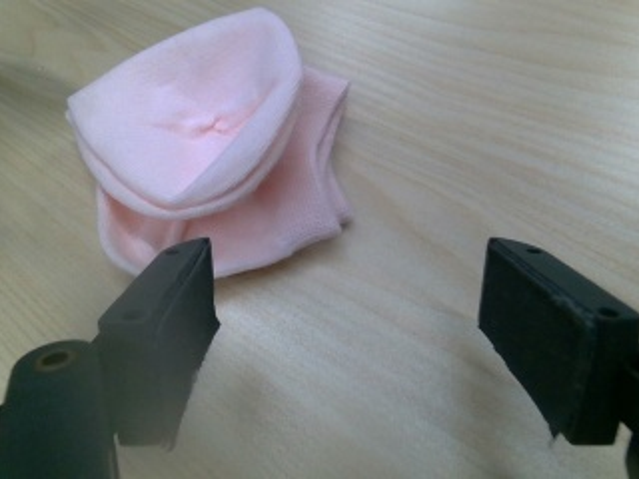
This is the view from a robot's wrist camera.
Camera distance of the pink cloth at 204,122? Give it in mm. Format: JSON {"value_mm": 154}
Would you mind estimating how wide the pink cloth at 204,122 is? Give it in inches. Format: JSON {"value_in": 3.4}
